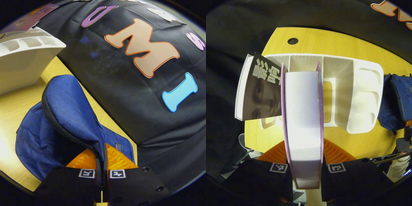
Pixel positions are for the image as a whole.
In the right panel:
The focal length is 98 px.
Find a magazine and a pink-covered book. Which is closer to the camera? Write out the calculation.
Magazine: at (262, 90), depth ≈ 21.2 cm
Pink-covered book: at (302, 121), depth ≈ 9.8 cm
Compare the depths: 9.8 < 21.2
Answer: pink-covered book
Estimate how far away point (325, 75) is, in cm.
37.5
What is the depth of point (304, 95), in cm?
10.0
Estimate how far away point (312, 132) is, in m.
0.10
